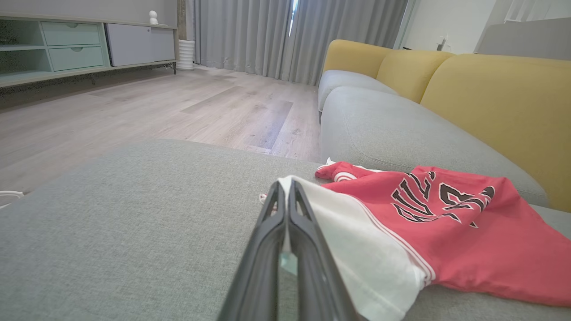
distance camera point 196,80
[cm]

approx. 248 cm

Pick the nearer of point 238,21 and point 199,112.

point 199,112

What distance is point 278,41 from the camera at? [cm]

approx. 331 cm

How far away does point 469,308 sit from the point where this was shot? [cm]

approx. 16 cm

